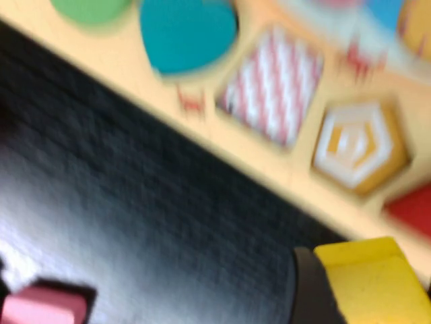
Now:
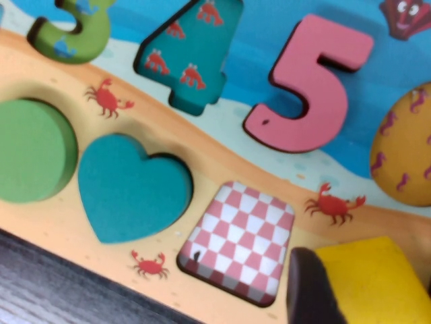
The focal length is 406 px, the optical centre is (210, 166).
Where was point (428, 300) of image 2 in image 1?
moved
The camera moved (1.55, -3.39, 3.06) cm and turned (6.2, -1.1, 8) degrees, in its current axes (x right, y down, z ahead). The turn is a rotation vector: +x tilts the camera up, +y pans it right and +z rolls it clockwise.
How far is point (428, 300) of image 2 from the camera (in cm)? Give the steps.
In image 1: it moved, so can't triangulate
Estimated depth ≈ 10.5 cm
